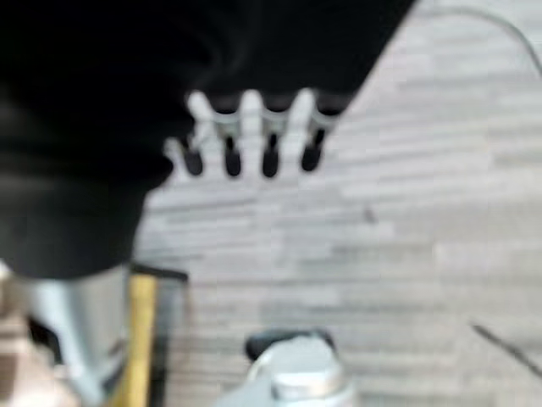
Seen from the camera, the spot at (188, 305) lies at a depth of 70.8 cm.
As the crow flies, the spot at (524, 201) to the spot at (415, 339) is 41.7 cm.
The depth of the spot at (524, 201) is 62.4 cm.
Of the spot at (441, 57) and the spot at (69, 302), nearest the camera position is the spot at (69, 302).
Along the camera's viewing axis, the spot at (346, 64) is 8.2 cm out.
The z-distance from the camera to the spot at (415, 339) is 58.1 cm.
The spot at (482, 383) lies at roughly 53.1 cm from the camera.
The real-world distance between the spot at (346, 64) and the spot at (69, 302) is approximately 14.8 cm.
